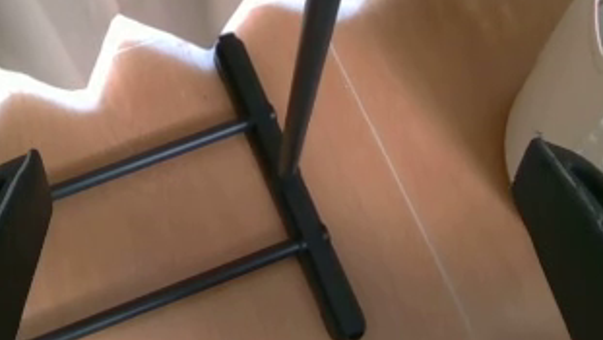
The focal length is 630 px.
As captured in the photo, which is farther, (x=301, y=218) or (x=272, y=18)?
(x=272, y=18)

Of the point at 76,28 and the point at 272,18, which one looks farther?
the point at 272,18

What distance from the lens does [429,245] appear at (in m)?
0.793

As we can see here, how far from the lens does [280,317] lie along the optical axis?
74.7 centimetres

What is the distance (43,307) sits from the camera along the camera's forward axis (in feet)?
2.388

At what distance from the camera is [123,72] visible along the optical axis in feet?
2.831

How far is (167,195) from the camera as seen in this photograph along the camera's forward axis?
795 millimetres

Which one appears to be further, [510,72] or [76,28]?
[510,72]

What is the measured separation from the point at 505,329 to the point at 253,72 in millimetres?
444

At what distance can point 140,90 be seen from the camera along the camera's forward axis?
85.5cm

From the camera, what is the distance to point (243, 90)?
2.715 feet

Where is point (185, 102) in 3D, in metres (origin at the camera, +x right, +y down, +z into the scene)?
(-0.158, -0.092, 0.852)

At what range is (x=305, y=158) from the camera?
0.830m

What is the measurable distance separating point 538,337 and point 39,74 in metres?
0.688

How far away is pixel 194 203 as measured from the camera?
2.603 ft

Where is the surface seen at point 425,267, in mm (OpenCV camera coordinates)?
(149, 118, 782)

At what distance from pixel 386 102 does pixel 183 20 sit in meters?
0.290

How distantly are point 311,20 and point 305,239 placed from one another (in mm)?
345

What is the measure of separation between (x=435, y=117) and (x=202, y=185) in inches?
12.60

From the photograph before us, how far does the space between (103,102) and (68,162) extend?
0.320 ft

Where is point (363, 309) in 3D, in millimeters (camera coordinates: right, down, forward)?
(73, 166, 759)
